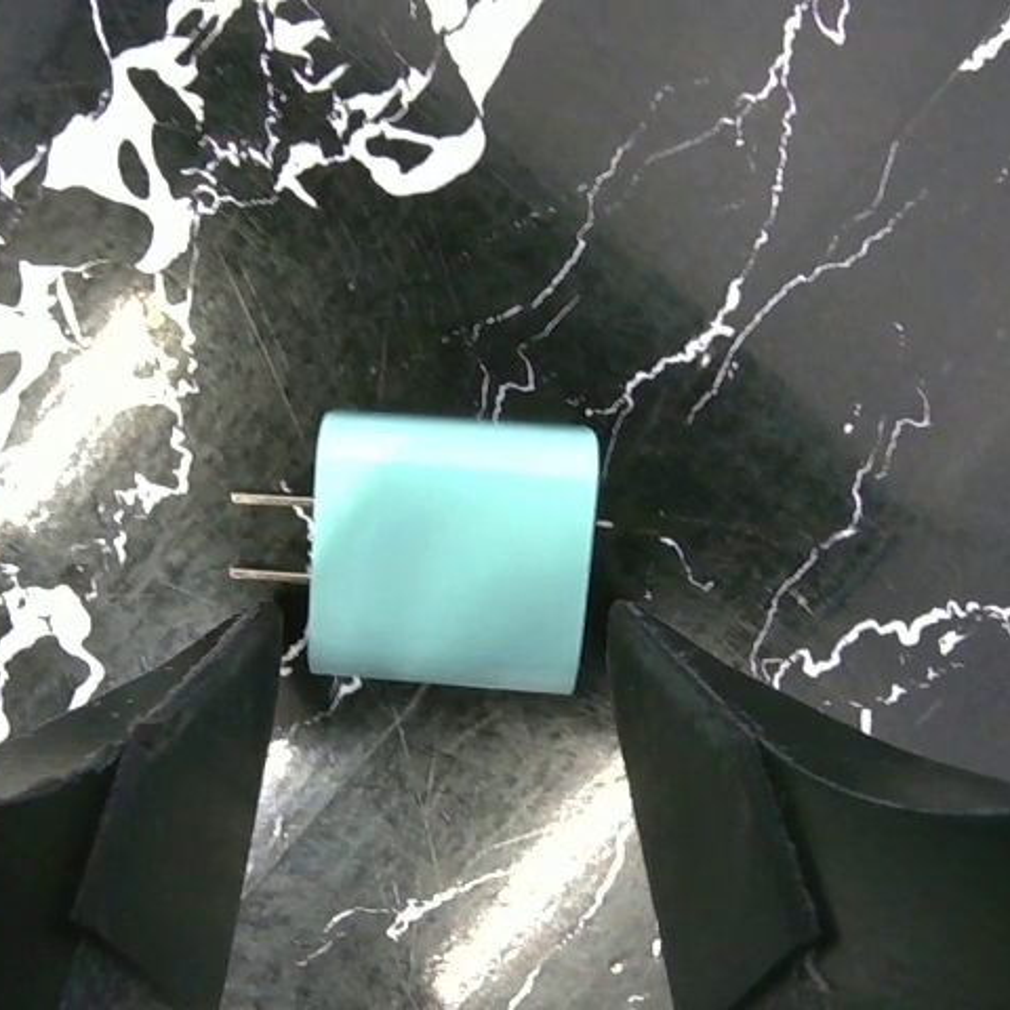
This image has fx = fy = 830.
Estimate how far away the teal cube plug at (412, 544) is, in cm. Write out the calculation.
Real size ~ 4.1 cm
Edges: (403, 679), (422, 417)
Size in pixels = sqrt((422 - 403)**2 + (679 - 417)**2) = 263 px
Depth = focal length * real size / size in pixels = 830 * 4.1 / 263 = 12.9 cm
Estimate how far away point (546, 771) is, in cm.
15.8
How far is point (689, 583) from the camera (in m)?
0.15
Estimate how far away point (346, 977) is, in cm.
16.6
